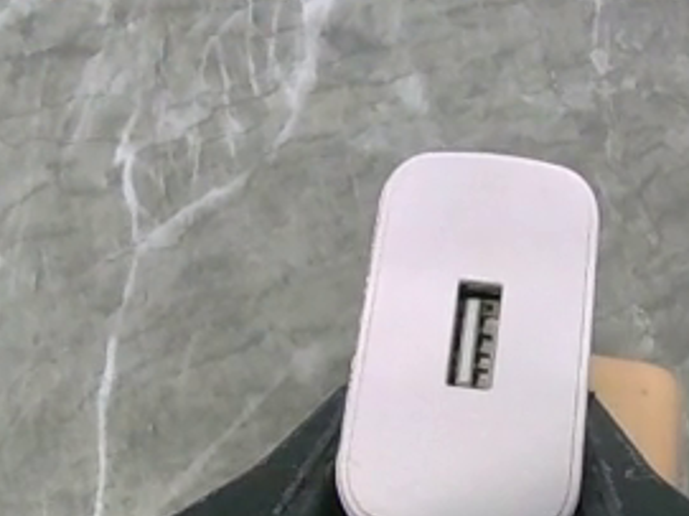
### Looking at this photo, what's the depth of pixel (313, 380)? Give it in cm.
22.5 cm

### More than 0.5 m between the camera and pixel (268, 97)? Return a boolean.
False

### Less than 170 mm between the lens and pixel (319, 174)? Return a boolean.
False

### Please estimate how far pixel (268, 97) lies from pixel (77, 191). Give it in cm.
5.0 cm

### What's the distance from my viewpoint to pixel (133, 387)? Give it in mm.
221 mm

